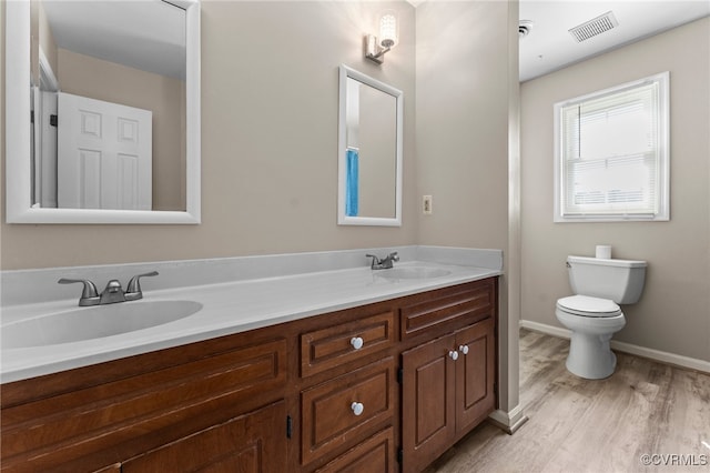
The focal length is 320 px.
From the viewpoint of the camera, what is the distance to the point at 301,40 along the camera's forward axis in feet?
5.01

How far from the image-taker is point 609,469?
1.39m

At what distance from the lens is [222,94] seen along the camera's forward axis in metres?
1.29

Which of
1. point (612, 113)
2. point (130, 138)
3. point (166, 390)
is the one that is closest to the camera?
point (166, 390)

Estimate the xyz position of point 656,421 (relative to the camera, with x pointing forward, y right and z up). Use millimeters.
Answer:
(1709, 1610, -987)

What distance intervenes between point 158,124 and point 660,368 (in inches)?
135

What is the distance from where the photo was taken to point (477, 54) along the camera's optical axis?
1796 mm

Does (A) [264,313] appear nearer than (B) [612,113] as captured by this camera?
Yes

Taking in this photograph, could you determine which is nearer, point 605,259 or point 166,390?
point 166,390

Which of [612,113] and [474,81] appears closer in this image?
[474,81]

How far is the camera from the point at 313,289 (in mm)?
1196

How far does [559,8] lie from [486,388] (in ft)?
7.82

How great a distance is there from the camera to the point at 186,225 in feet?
3.98

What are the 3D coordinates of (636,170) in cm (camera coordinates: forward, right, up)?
(248, 218, 51)

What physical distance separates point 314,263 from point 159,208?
70cm

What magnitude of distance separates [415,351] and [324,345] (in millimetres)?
448

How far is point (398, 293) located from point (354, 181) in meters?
0.82

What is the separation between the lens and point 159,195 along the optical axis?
117 centimetres

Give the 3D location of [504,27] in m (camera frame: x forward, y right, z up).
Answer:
(1.69, 0.79, 1.10)

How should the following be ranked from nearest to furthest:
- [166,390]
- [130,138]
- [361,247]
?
[166,390] → [130,138] → [361,247]

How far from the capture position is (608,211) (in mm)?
2611

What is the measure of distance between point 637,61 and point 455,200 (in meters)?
2.00

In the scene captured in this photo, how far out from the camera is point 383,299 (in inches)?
43.5
